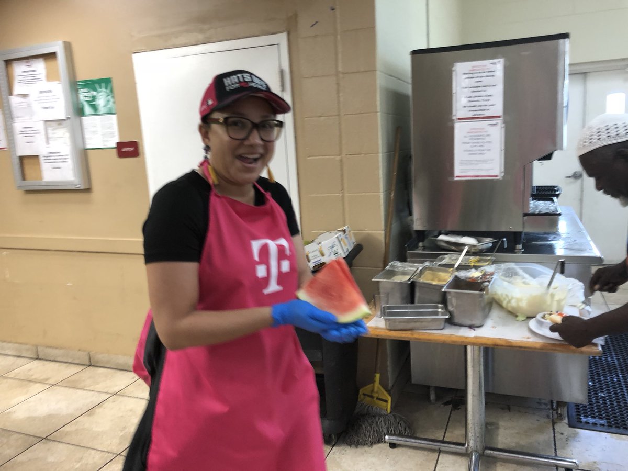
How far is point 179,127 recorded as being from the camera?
3.06m

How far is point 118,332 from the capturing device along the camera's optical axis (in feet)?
11.9

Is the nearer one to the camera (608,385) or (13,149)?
(608,385)

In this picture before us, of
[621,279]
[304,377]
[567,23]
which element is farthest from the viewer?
[567,23]

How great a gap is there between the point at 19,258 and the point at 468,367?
3415 millimetres

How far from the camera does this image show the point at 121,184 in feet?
11.0

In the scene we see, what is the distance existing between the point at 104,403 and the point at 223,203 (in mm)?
2536

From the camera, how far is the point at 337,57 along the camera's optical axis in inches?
102

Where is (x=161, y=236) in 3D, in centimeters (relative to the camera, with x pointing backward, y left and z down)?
(-109, 34, 0)

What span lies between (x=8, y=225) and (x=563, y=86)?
12.8ft

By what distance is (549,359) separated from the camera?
2566mm

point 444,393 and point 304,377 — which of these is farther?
point 444,393

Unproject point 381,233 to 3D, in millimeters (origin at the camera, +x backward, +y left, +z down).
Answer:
(-2688, -368, -13)

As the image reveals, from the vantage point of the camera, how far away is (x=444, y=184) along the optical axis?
267cm

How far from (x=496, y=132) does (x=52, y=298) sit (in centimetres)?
335

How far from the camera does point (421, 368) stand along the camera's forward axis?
284 cm

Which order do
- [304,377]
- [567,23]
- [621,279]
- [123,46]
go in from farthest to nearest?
1. [567,23]
2. [123,46]
3. [621,279]
4. [304,377]

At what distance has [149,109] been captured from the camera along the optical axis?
10.3ft

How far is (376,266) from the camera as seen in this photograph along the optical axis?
274 centimetres

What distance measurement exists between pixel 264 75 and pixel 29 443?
96.8 inches

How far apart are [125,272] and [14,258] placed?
3.47 feet

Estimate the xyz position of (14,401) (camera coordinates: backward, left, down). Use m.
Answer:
(-3.27, 1.99, 1.10)
